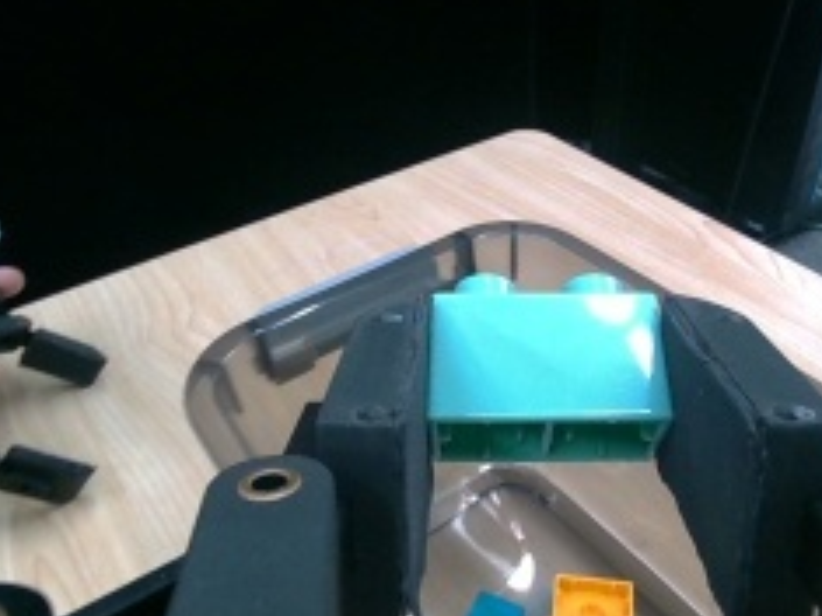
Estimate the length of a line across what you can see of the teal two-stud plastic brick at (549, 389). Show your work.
Physical span ~ 2.3 cm
Edge pixels: (549, 295), (549, 460)
Span in the image = 460 - 295 = 165 px
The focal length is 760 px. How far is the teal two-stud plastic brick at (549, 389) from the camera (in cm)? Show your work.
Depth = focal length * physical span / span in the image = 760 * 2.3 / 165 = 10.6 cm
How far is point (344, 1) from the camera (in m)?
1.120
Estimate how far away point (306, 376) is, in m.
0.294
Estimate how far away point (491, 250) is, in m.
0.321
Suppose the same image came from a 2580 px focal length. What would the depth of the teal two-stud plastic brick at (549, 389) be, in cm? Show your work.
Depth = focal length * physical span / span in the image = 2580 * 2.3 / 165 = 36.0 cm
